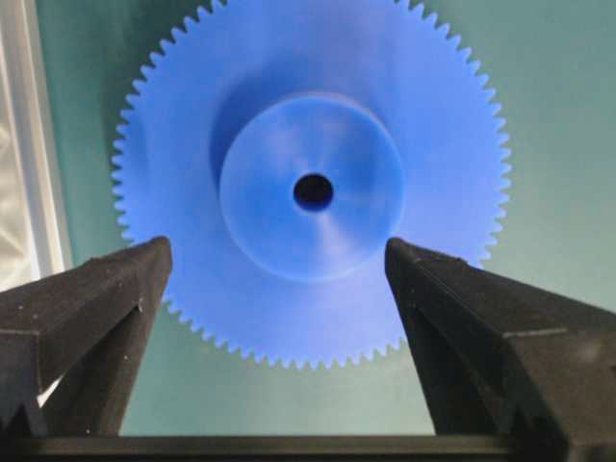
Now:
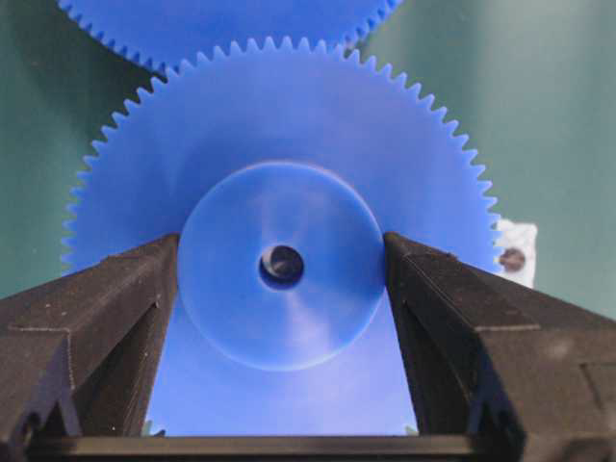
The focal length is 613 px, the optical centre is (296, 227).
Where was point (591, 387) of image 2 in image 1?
on the gripper
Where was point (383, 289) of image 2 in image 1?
moved
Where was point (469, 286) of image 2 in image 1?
on the gripper
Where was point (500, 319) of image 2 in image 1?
on the gripper
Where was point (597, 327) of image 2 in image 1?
on the gripper
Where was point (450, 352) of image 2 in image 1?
on the gripper
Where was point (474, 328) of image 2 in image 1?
on the gripper
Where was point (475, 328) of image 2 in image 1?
on the gripper
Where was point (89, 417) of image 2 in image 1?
on the gripper
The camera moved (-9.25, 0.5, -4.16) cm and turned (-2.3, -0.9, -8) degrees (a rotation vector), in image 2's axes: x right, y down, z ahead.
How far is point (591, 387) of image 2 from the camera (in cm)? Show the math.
Match in image 1: it moves with the camera, so can't triangulate
Depth by eye ≈ 8.6 cm
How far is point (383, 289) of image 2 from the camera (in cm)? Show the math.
Match in image 1: it moved, so can't triangulate
Depth by eye ≈ 15.7 cm
